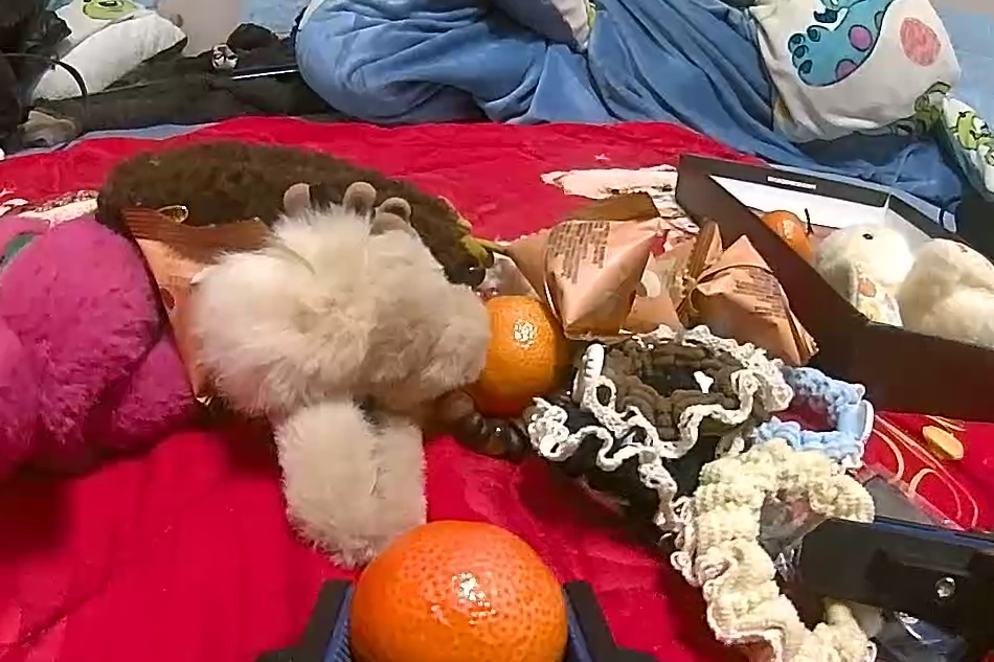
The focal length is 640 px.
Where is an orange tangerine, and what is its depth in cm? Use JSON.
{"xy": [458, 623], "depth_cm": 9.5}
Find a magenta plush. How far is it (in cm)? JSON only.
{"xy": [24, 362], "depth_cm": 11.9}
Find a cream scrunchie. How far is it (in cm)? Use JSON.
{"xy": [757, 550], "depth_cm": 12.9}
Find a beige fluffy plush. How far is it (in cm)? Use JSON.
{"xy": [338, 331], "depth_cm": 14.7}
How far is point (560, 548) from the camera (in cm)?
15.5
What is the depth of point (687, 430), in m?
0.152
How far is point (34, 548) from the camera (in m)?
0.135
